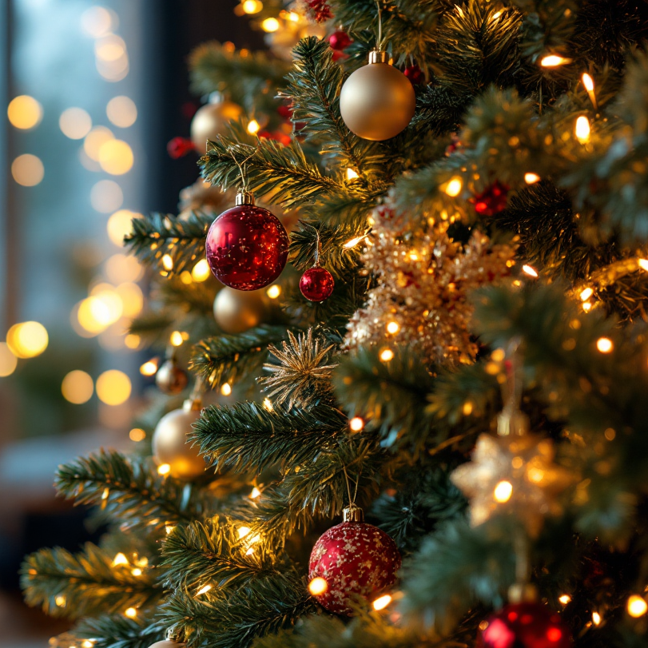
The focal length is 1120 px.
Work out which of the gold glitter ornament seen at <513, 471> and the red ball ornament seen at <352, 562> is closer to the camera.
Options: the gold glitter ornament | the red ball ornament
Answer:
the gold glitter ornament
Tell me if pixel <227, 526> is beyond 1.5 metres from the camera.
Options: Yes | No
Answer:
No
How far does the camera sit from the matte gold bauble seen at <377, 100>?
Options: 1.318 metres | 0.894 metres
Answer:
0.894 metres
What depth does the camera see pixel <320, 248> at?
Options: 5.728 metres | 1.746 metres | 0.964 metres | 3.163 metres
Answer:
0.964 metres
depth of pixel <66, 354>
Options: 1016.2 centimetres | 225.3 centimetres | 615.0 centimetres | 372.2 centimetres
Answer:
372.2 centimetres
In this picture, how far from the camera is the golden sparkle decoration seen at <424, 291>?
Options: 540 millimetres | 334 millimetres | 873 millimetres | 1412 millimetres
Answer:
873 millimetres
